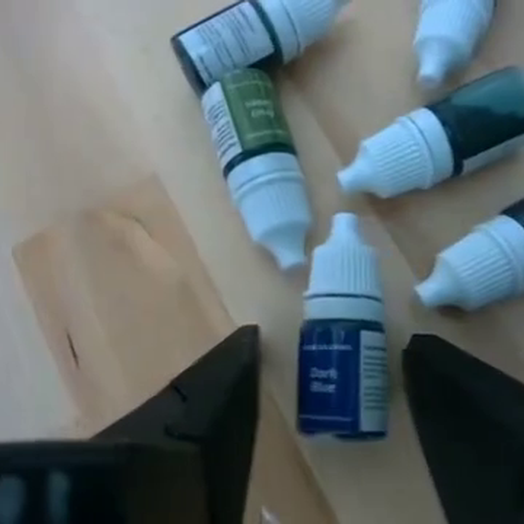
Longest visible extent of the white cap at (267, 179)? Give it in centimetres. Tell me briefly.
Best guess, 2.6 cm.
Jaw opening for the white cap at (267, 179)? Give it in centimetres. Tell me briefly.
Probably around 1.5 cm.
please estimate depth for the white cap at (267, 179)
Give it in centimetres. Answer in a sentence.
I'd estimate 10.4 cm.
